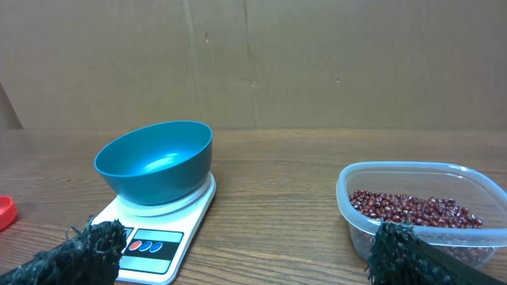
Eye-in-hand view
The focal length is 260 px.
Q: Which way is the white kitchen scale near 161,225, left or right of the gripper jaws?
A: Left
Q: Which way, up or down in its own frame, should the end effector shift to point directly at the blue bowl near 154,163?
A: Down
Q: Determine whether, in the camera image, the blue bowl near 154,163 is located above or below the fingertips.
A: Above
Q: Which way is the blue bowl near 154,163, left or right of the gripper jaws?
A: Left
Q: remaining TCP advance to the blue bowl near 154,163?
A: 31.1 cm
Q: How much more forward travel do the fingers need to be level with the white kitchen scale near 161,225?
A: 18.8 cm
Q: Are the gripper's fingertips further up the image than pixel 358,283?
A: Yes
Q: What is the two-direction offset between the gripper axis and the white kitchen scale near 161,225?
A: Left: 12.0 cm / down: 16.9 cm
